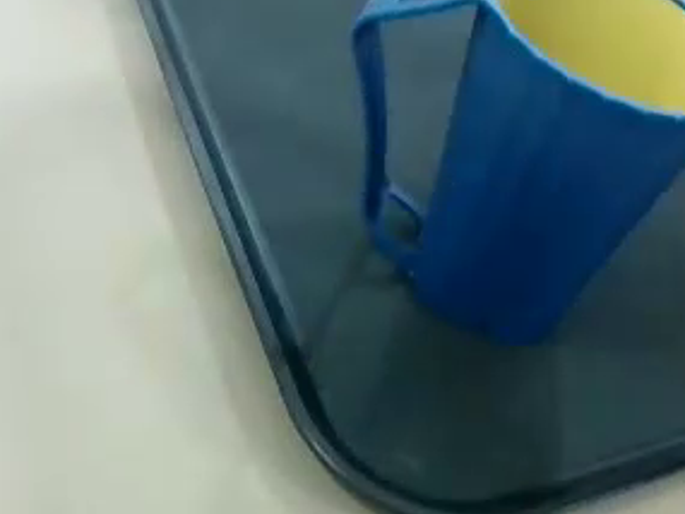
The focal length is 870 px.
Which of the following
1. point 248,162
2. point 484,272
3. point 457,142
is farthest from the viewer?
point 248,162

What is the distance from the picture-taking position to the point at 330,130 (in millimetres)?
353

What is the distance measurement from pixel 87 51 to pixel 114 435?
185 mm

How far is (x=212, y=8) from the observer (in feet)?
1.283

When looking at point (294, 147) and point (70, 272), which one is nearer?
point (70, 272)

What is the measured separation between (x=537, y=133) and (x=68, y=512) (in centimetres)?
17.0

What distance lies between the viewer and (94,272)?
29.0cm

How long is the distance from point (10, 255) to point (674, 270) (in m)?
0.260

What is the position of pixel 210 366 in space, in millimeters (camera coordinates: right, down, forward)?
(-43, 35, 276)

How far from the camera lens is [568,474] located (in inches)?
10.76

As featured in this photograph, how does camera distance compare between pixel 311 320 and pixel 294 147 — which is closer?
pixel 311 320

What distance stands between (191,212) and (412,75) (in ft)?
0.426

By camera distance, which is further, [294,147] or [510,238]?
[294,147]

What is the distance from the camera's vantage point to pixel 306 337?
0.941 ft

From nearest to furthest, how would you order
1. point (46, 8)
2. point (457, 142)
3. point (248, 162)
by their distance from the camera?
point (457, 142)
point (248, 162)
point (46, 8)

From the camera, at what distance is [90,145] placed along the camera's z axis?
0.326 m

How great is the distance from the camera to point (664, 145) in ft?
0.731

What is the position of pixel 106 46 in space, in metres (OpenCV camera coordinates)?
(-0.102, -0.094, 0.366)

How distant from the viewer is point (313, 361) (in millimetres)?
282

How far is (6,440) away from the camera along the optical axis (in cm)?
24.5

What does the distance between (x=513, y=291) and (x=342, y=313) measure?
0.192ft

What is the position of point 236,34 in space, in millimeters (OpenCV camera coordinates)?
(-47, -101, 381)

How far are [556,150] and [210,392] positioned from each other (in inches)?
5.09
